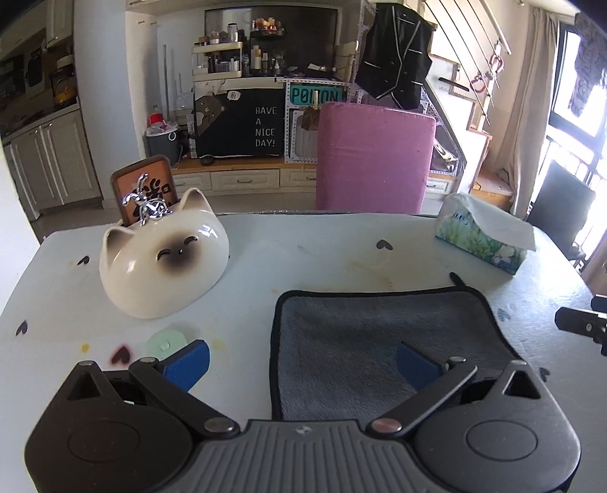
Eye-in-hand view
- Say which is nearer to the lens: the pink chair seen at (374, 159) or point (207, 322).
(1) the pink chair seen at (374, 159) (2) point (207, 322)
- 2
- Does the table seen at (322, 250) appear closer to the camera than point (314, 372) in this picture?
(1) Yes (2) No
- 2
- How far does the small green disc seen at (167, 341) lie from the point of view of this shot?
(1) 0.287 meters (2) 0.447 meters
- 1
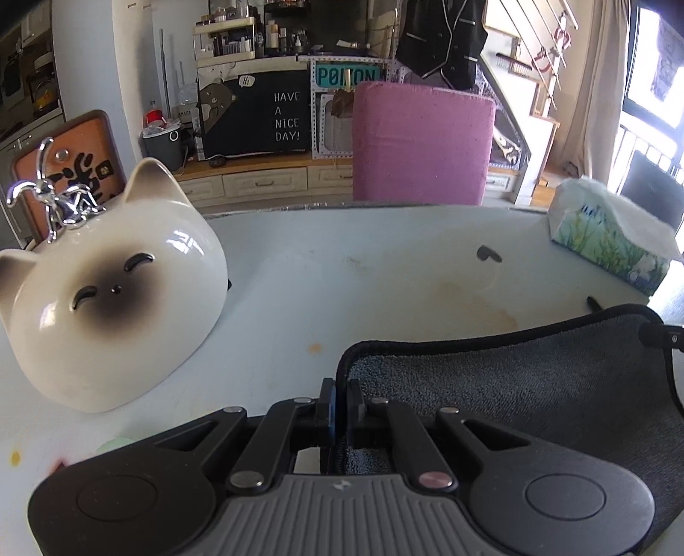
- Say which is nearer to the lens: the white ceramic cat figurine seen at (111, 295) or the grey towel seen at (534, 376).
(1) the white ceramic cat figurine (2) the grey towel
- 1
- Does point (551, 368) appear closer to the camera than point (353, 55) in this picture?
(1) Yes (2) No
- 1
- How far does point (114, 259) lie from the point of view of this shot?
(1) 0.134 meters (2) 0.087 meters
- 1
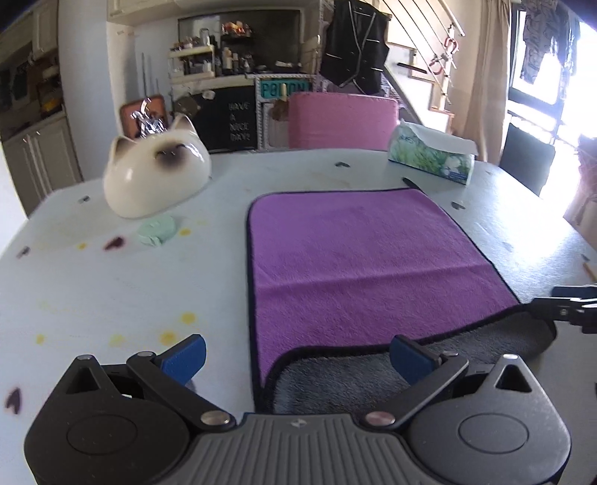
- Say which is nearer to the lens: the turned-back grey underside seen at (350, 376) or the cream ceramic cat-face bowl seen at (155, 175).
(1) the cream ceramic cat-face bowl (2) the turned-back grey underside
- 2
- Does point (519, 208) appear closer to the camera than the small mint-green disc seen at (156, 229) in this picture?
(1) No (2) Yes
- 1
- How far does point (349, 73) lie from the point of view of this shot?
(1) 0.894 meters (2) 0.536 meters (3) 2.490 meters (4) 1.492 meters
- 4
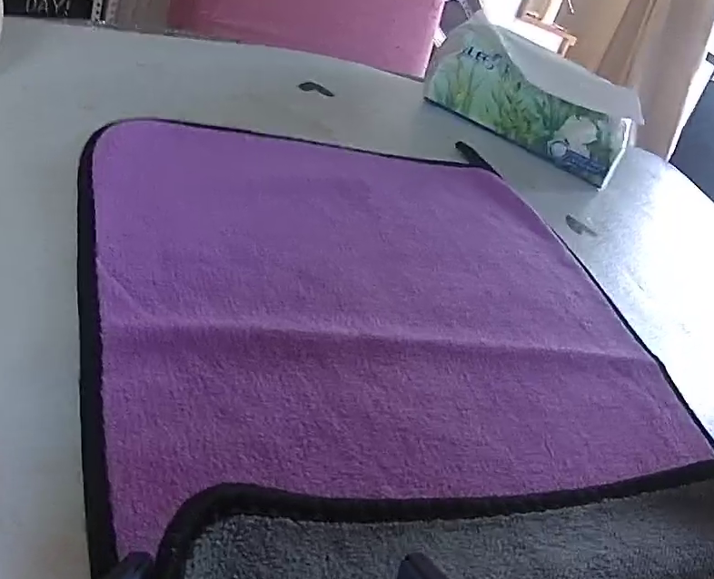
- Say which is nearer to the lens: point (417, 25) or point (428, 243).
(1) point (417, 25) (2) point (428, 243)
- 2
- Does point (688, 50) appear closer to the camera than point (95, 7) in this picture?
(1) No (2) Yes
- 1
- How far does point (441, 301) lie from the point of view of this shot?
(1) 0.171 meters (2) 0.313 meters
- 2
